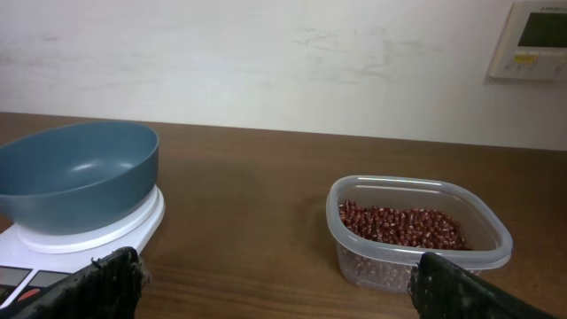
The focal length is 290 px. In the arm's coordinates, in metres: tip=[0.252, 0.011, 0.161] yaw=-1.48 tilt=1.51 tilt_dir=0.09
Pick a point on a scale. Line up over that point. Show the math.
Scale: pixel (42, 257)
Spot straight below the gripper: below the picture
Gap right in the picture ~ -0.236 m
Gap up in the picture ~ 0.135 m
Picture right, in the arm's axes = (cos(yaw), sin(yaw)) = (cos(-1.48), sin(-1.48)) = (0.091, -0.996)
Picture up, in the arm's axes = (-sin(yaw), cos(yaw)) = (0.996, 0.091)
Move = gap right * picture right + gap up * picture up = -0.236 * (0.091, -0.996) + 0.135 * (0.996, 0.091) = (0.113, 0.247) m
Target = tip + move = (0.252, 0.011) + (0.113, 0.247) = (0.365, 0.258) m
Distance to move = sqrt(0.113**2 + 0.247**2) = 0.272 m
Already lined up (within 0.02 m)? 0.272 >= 0.02, so no
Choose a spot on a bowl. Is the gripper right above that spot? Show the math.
Bowl: pixel (80, 167)
Spot straight below the gripper: below the picture
Gap right in the picture ~ -0.263 m
Gap up in the picture ~ 0.256 m
Picture right, in the arm's axes = (cos(yaw), sin(yaw)) = (cos(-1.48), sin(-1.48)) = (0.091, -0.996)
Picture up, in the arm's axes = (-sin(yaw), cos(yaw)) = (0.996, 0.091)
Move = gap right * picture right + gap up * picture up = -0.263 * (0.091, -0.996) + 0.256 * (0.996, 0.091) = (0.231, 0.285) m
Target = tip + move = (0.252, 0.011) + (0.231, 0.285) = (0.483, 0.296) m
Distance to move = sqrt(0.231**2 + 0.285**2) = 0.367 m
Lined up (within 0.02 m)? 0.367 >= 0.02, so no
